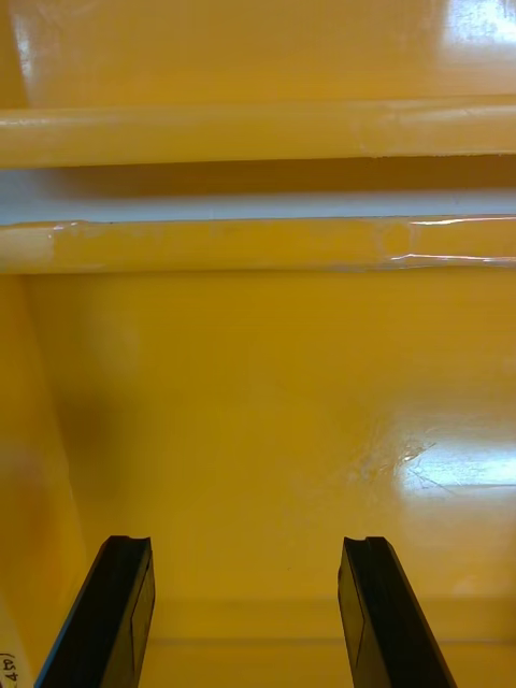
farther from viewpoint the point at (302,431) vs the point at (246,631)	point at (246,631)
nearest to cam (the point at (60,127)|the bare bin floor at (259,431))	point at (60,127)
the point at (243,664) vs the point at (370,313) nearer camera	point at (370,313)
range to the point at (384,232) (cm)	12.9
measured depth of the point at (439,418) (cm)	22.4
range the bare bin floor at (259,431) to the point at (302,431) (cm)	2.3
